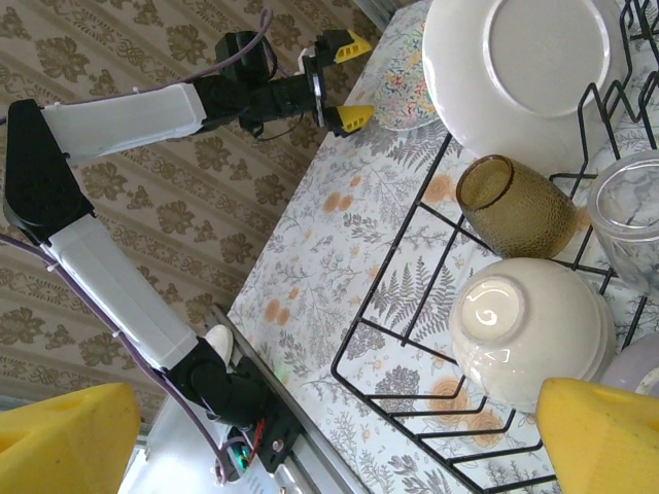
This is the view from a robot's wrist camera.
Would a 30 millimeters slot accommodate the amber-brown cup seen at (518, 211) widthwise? nope
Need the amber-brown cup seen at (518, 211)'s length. 97 millimeters
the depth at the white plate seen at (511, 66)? 318 millimeters
